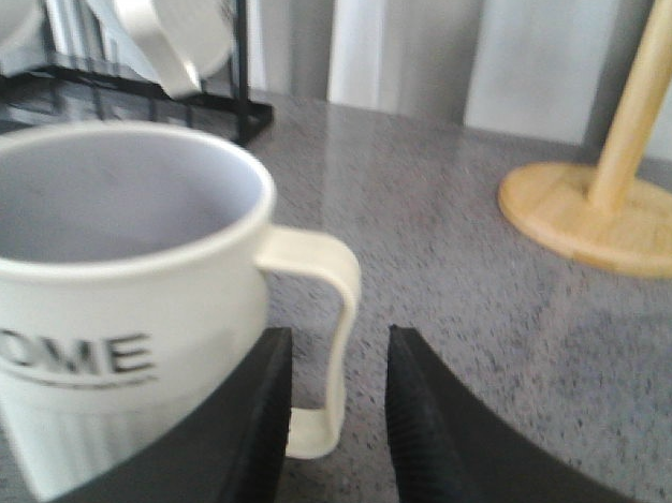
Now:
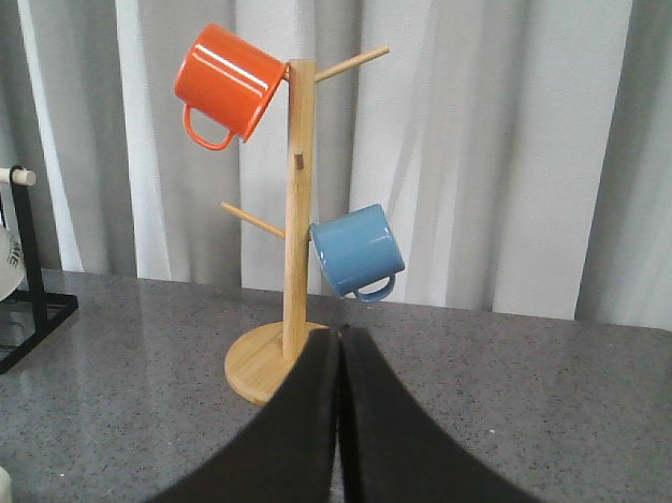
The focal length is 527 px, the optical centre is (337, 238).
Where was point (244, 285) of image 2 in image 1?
[470, 124]
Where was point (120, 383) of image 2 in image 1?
[364, 208]
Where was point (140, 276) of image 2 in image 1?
[334, 100]
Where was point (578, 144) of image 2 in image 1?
out of view
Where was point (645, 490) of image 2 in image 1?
out of view
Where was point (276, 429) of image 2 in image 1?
on the gripper
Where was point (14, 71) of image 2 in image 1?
out of view
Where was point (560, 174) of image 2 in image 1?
out of view
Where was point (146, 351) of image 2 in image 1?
[381, 177]
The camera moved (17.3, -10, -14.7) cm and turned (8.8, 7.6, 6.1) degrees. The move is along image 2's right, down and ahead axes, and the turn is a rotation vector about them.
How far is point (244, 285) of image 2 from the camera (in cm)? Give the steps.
In image 1: (470, 124)
Lens distortion: small
With the camera's turn undone = (470, 124) rotated by (-8.8, -7.6, -6.1) degrees = (388, 199)
Disparity in x = 388 - 244 = 144 px
Pixels from centre = 388 - 337 = 51 px
Depth = (focal length * move right - pixels from centre * move ahead) / disparity = (527 * 17.3 - 51 * (-14.7)) / 144 = (9117.1 - (-749.7)) / 144 = 9866.8 / 144 = 68.5 cm
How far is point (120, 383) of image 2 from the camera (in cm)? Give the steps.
In image 1: (364, 208)
Lens distortion: small
With the camera's turn undone = (364, 208) rotated by (-8.8, -7.6, -6.1) degrees = (295, 290)
Disparity in x = 295 - 120 = 175 px
Pixels from centre = 295 - 337 = -42 px
Depth = (focal length * move right - pixels from centre * move ahead) / disparity = (527 * 17.3 - (-42) * (-14.7)) / 175 = (9117.1 - 617.4) / 175 = 8499.7 / 175 = 48.6 cm
